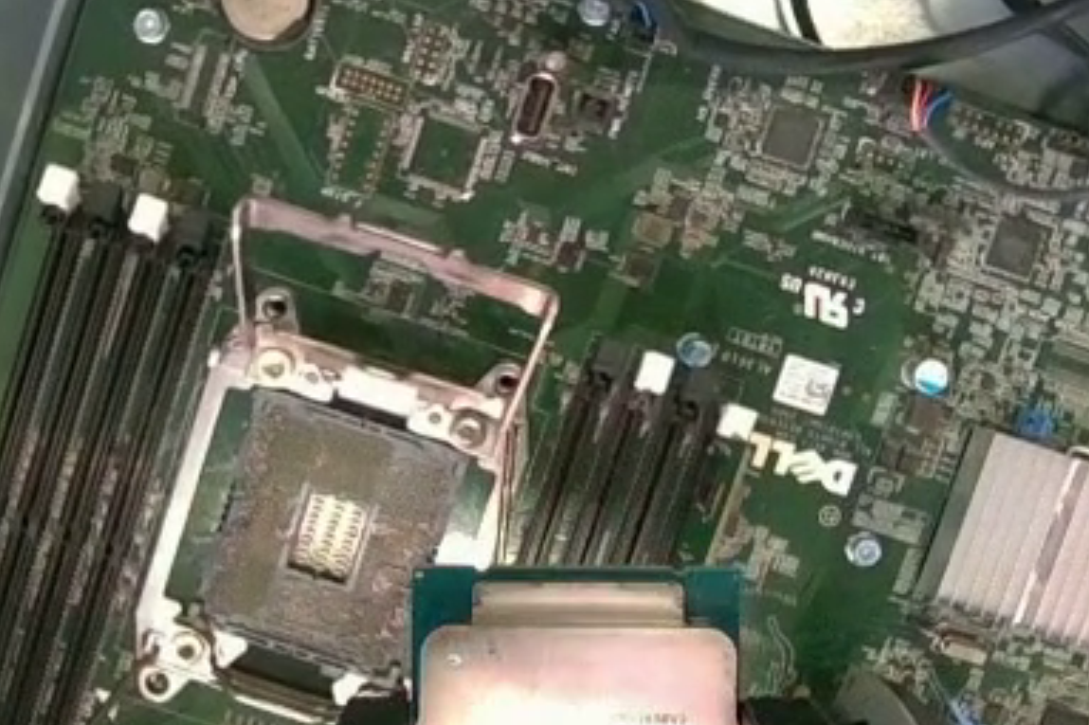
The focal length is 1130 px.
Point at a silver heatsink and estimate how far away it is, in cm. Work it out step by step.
Location: (1044, 538)
Endpoints: (1017, 623), (1072, 456)
Apparent span = √((1072 − 1017)² + (623 − 456)²) = 176 px
Real span ≈ 4.1 cm
Distance = focal length × real span ÷ apparent span = 1130 × 4.1 ÷ 176 = 26.3 cm
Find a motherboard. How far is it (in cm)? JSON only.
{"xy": [652, 308], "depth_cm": 26.3}
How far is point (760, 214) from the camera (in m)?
0.26
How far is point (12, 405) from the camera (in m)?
0.26
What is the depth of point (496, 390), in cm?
26.5
